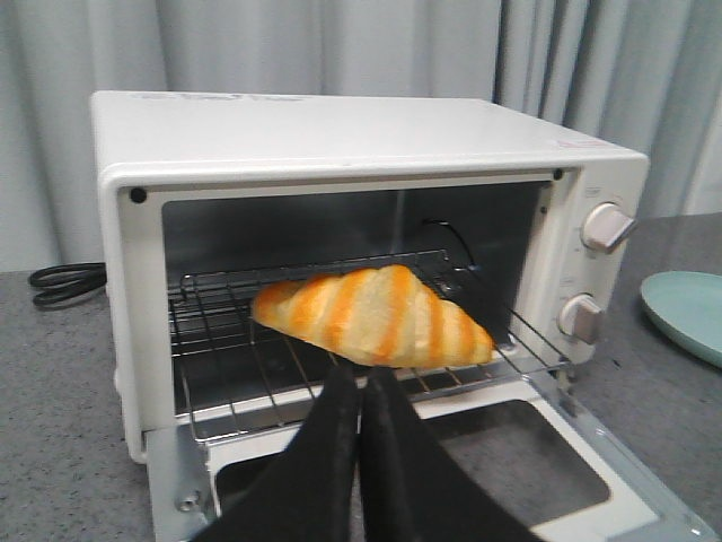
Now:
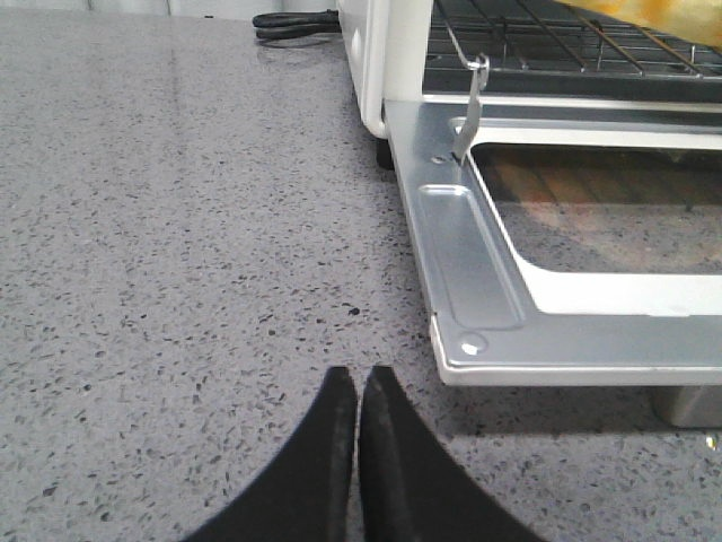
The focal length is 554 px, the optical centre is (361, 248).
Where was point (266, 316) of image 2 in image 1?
out of view
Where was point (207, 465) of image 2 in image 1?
out of view
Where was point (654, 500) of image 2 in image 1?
out of view
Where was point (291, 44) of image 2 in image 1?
[70, 303]
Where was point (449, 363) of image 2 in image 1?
out of view
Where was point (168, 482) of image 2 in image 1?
out of view
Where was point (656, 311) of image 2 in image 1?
out of view
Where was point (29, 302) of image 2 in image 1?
out of view
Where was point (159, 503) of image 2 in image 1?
out of view
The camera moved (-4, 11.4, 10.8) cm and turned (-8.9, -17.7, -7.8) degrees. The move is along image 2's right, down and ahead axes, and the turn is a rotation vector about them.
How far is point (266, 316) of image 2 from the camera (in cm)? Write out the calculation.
Same point in image 1: out of view, so can't triangulate
Depth by eye ≈ 20.1 cm
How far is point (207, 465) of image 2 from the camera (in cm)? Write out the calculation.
Same point in image 1: out of view, so can't triangulate
Depth by eye ≈ 15.3 cm
